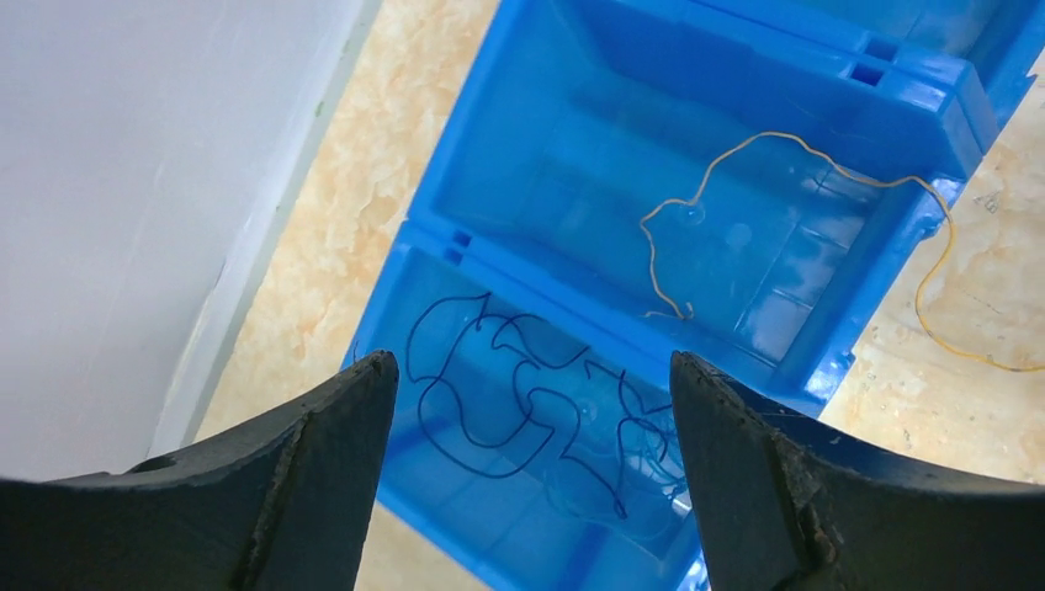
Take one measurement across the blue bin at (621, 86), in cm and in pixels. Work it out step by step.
True size ≈ 24.0 cm
Opposite edges: (458, 102), (851, 350)
Apparent size = sqrt((851 - 458)^2 + (350 - 102)^2) = 465 px
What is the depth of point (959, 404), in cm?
30.1
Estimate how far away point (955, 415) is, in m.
0.30
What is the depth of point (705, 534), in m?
0.12
